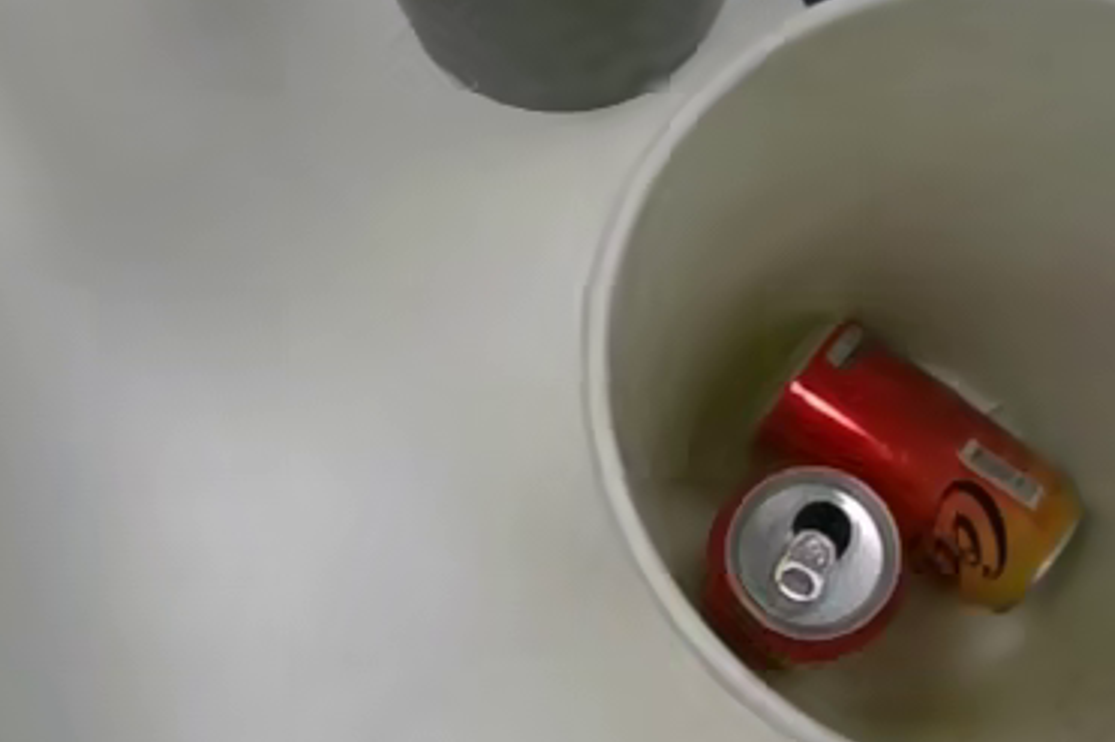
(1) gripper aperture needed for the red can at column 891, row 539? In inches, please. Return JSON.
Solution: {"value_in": 2.4}
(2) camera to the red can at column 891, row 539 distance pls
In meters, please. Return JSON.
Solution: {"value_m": 0.364}
